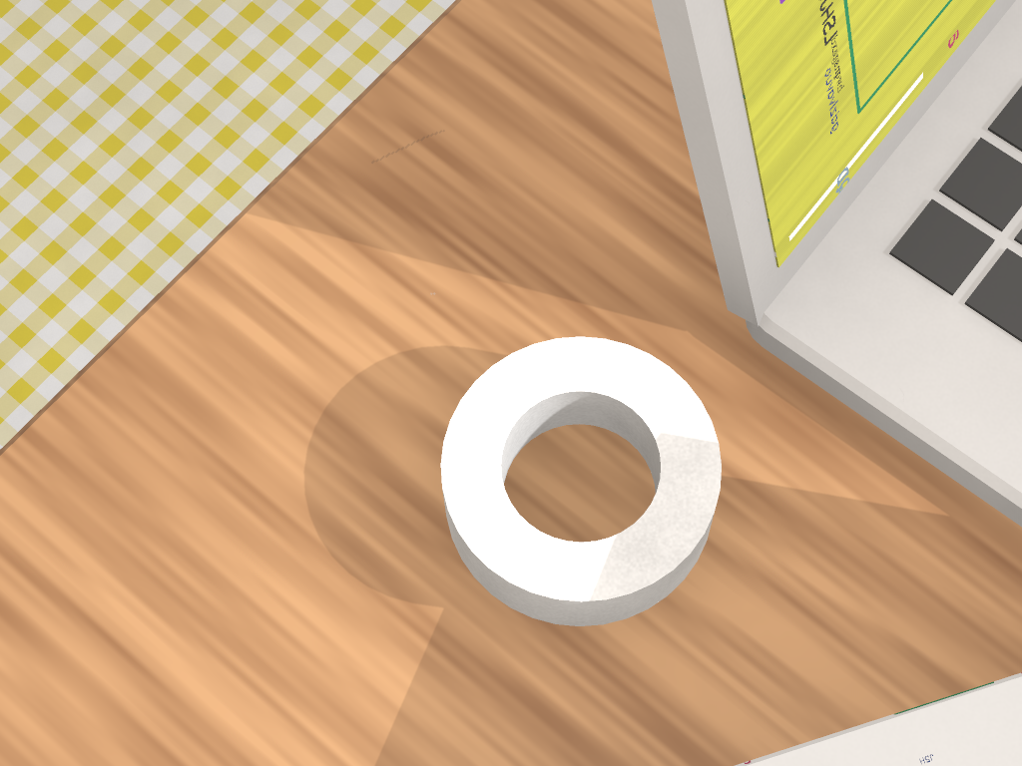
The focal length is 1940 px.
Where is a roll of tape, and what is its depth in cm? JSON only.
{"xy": [610, 403], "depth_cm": 39.8}
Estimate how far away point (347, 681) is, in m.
0.39
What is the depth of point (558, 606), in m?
0.38
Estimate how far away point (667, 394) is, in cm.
39.5
